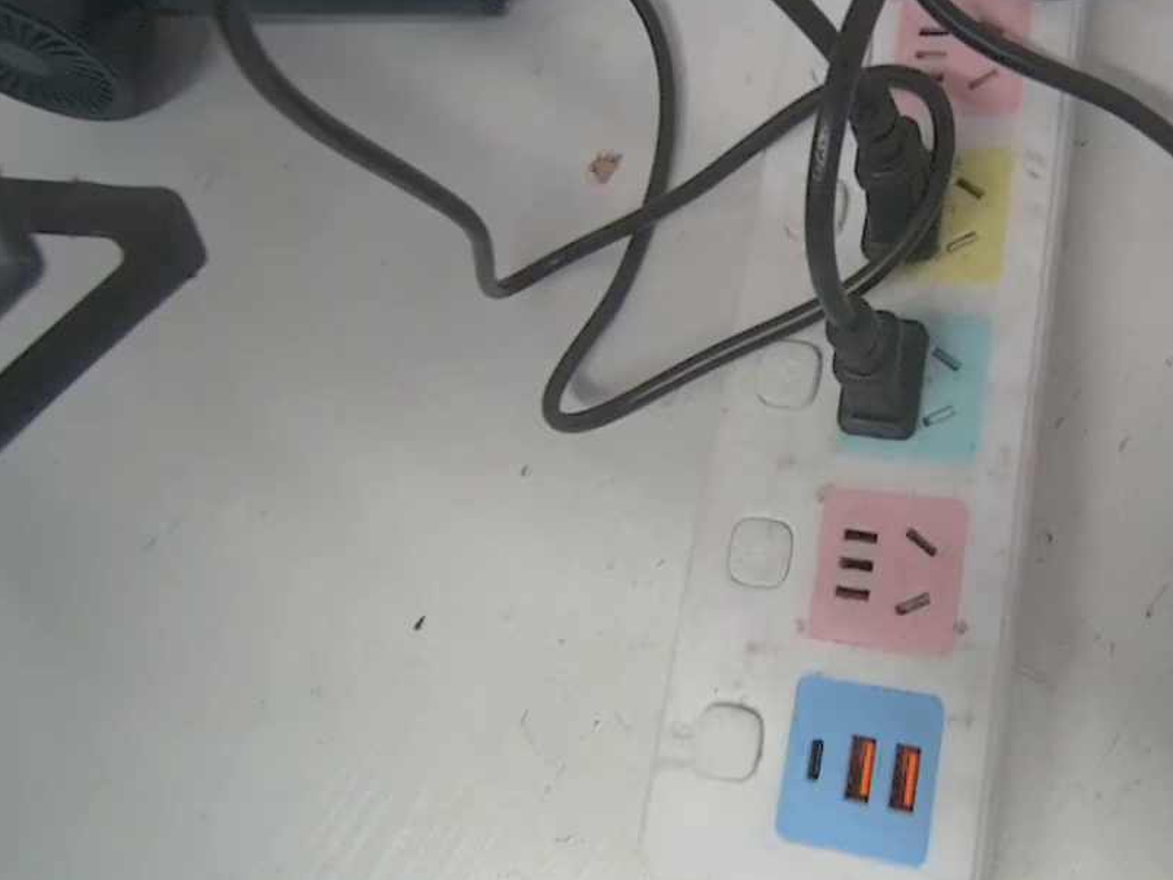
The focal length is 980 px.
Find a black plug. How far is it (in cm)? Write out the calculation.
Position in the image: (881, 352)
Endpoints: (867, 437), (884, 311)
Apparent span = √((884 - 867)² + (437 - 311)²) = 127 px
Actual span ≈ 2.8 cm
Depth = focal length × actual span / apparent span = 980 × 2.8 / 127 = 21.6 cm
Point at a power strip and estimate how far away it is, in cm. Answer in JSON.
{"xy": [842, 650], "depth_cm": 22.1}
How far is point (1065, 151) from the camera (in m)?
0.245
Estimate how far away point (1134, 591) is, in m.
0.236
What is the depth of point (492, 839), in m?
0.259
